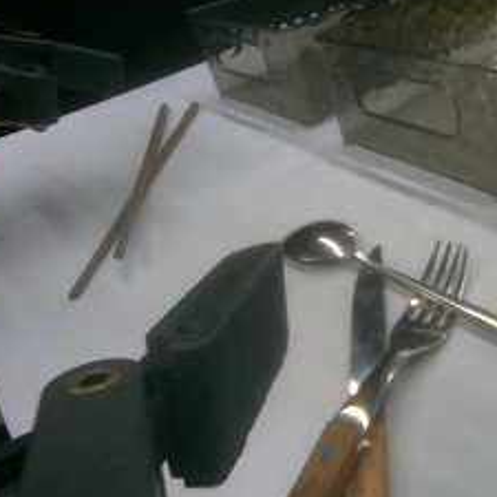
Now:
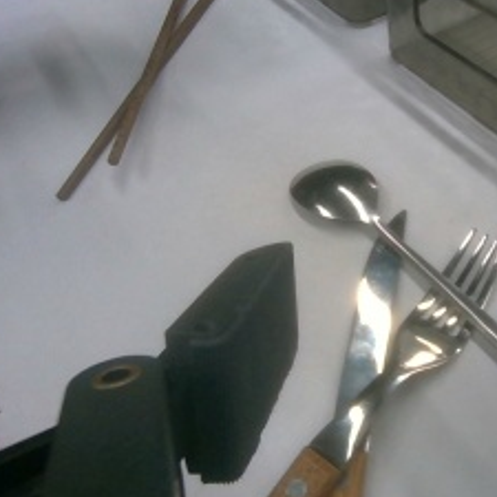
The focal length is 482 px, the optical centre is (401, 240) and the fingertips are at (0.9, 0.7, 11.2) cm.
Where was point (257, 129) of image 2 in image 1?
[240, 213]
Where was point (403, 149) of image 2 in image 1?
[368, 202]
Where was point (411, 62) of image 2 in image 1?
[362, 141]
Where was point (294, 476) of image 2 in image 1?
[325, 442]
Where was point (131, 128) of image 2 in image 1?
[130, 232]
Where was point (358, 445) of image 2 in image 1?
[375, 415]
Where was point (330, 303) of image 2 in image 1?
[326, 325]
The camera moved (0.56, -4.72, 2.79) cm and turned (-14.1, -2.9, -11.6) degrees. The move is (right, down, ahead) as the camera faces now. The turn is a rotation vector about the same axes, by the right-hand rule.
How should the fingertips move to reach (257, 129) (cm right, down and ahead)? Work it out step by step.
In image 1: (240, 213)
Lens distortion: small
Without the rotation = (240, 213) rotated by (14.1, 2.9, 11.6) degrees = (280, 61)
Disparity in y = 61 - 129 = -68 px
Pixels from centre = 61 - 240 = -179 px
Depth = (focal length * move down - pixels from centre * move ahead) / disparity = (482 * (-4.72) - (-179) * 2.79) / (-68) = (-2275.04 - (-499.41)) / (-68) = -1775.63 / (-68) = 26.1 cm
Right of the camera = (x - centre x) * depth / focal length = (257 - 401) * 26.1 / 482 = -7.8 cm
Down from the camera = (y - centre y) * depth / focal length = (129 - 240) * 26.1 / 482 = -6.0 cm
From the fingertips = (right, down, depth) - fingertips = (-7.8, -6.0, 26.1) - (0.9, 0.7, 11.2) = (-8.7, -6.7, 14.9) cm
Between the fingers? no
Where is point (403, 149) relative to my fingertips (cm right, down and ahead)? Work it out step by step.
In image 1: (368, 202)
Lens distortion: small
Without the rotation = (368, 202) rotated by (14.1, 2.9, 11.6) degrees = (412, 75)
Disparity in y = 75 - 149 = -74 px
Pixels from centre = 75 - 240 = -165 px
Depth = (focal length * move down - pixels from centre * move ahead) / disparity = (482 * (-4.72) - (-165) * 2.79) / (-74) = (-2275.04 - (-460.35)) / (-74) = -1814.69 / (-74) = 24.5 cm
Right of the camera = (x - centre x) * depth / focal length = (403 - 401) * 24.5 / 482 = 0.1 cm
Down from the camera = (y - centre y) * depth / focal length = (149 - 240) * 24.5 / 482 = -4.6 cm
From the fingertips = (right, down, depth) - fingertips = (0.1, -4.6, 24.5) - (0.9, 0.7, 11.2) = (-0.8, -5.3, 13.3) cm
Between the fingers? no
